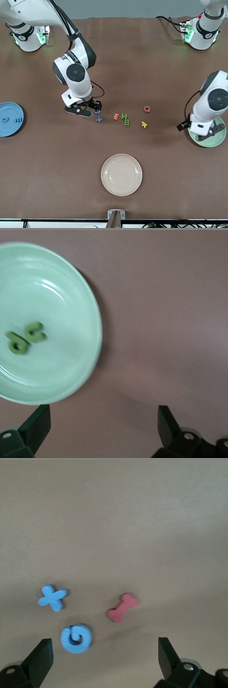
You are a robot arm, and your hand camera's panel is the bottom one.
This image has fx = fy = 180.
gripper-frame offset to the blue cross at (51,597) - Left by 59 mm / up by 32 mm / forward by 36 mm.
